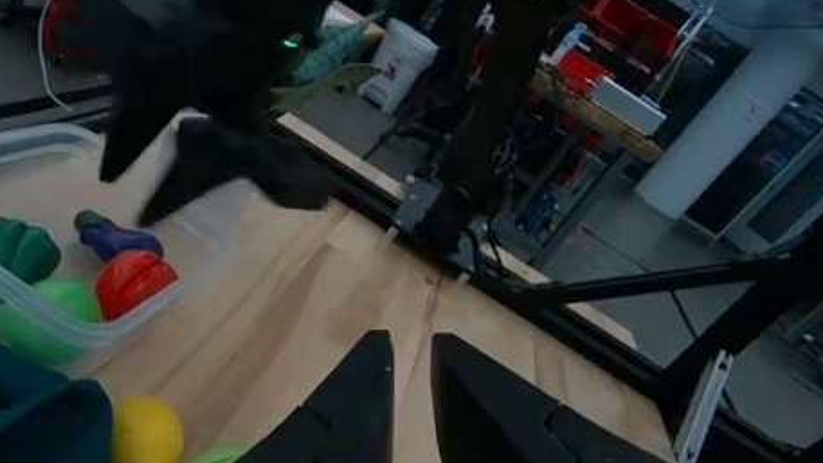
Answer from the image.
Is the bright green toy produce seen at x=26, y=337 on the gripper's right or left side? left
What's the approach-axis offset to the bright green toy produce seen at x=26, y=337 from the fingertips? 19.8 centimeters
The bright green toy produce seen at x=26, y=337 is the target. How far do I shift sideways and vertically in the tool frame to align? 20.1 centimeters to the left and 9.7 centimeters down
